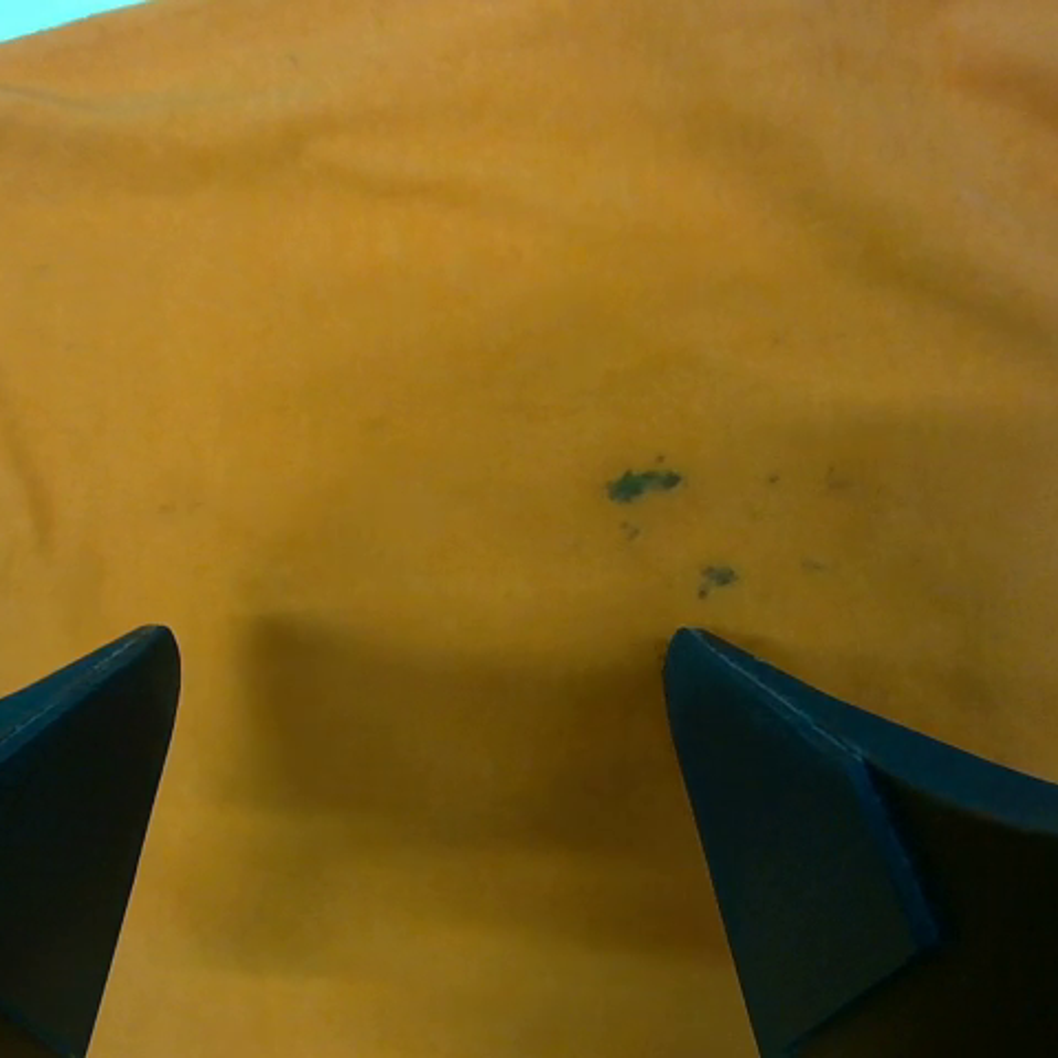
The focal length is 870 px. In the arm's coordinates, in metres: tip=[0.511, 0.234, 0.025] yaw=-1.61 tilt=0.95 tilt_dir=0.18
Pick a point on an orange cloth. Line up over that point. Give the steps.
Orange cloth: at (274, 329)
Spot straight below the gripper: (428, 629)
Error right in the image ≈ -0.031 m
Error up in the image ≈ 0.059 m
Image right, in the arm's axes = (cos(yaw), sin(yaw)) = (cos(-1.61), sin(-1.61)) = (-0.039, -0.999)
Image up, in the arm's axes = (-sin(yaw), cos(yaw)) = (0.999, -0.039)
Move = error right × image right + error up × image up = -0.031 × (-0.039, -0.999) + 0.059 × (0.999, -0.039) = (0.060, 0.029) m
New position = tip + move = (0.511, 0.234) + (0.060, 0.029) = (0.571, 0.263) m
Distance to move = √(0.060² + 0.029²) = 0.067 m
Lined up before the move (within 0.02 m)? 0.067 ≥ 0.02, so no
